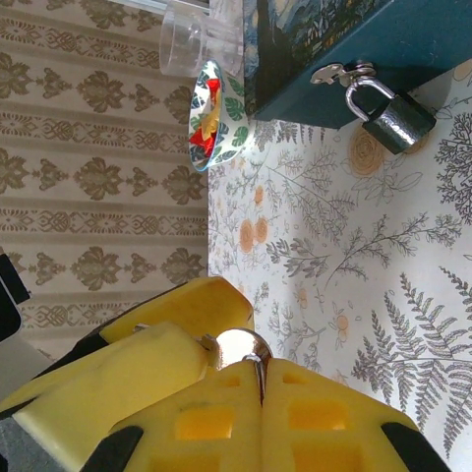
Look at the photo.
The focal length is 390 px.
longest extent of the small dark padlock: 1.9 in.
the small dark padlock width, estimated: 1.1 in.
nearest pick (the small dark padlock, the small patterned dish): The small dark padlock.
